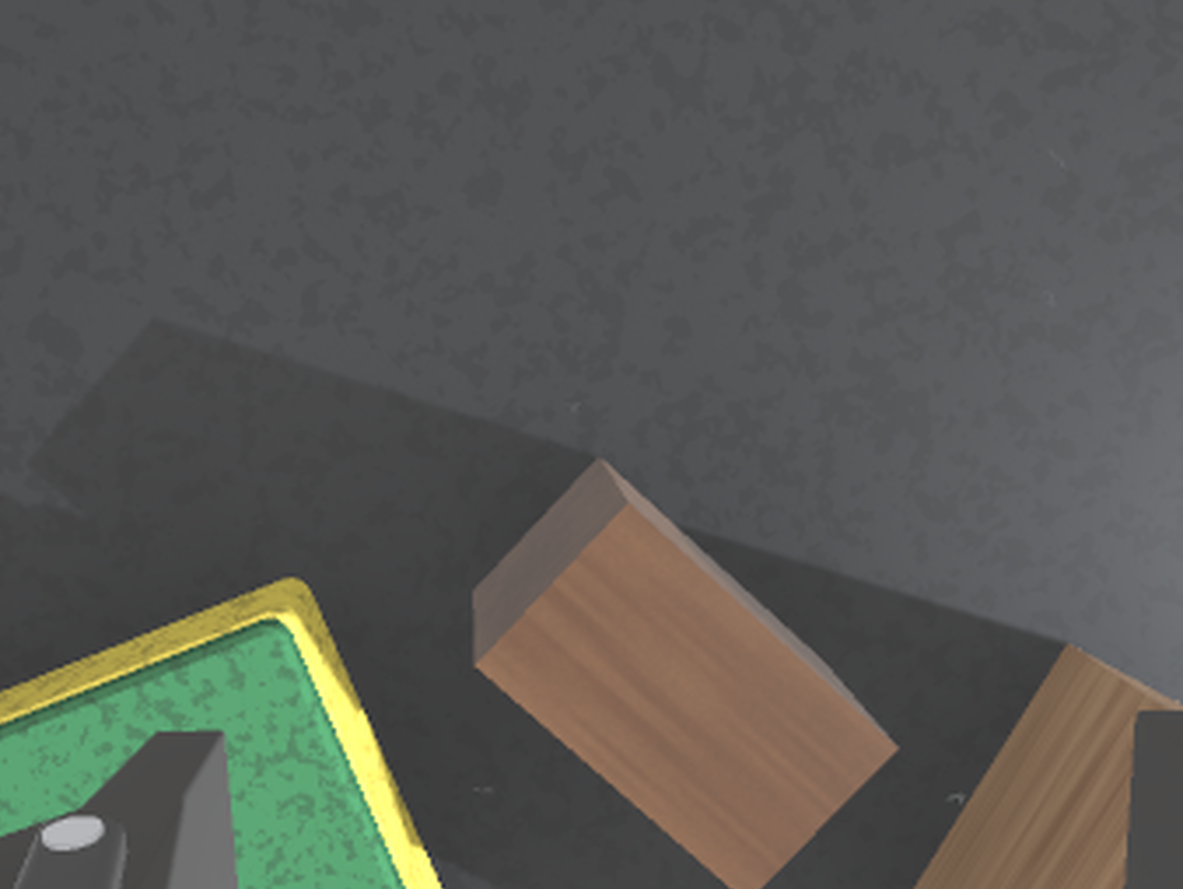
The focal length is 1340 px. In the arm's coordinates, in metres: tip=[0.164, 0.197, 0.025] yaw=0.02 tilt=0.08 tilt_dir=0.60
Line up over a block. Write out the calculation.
Block: at (673, 680)
Where the gripper would land: (626, 687)
Gap right in the image ≈ 0.006 m
Gap up in the image ≈ 0.000 m
Image right, in the arm's axes = (cos(yaw), sin(yaw)) = (cos(0.02), sin(0.02)) = (1.000, 0.020)
Image up, in the arm's axes = (-sin(yaw), cos(yaw)) = (-0.020, 1.000)
Move = gap right × image right + gap up × image up = 0.006 × (1.000, 0.020) + 0.000 × (-0.020, 1.000) = (0.006, 0.000) m
Goal = tip + move = (0.164, 0.197) + (0.006, 0.000) = (0.170, 0.197) m
Length of the move = √(0.006² + 0.000²) = 0.006 m
Lined up already (within 0.02 m)? 0.006 < 0.02, so yes
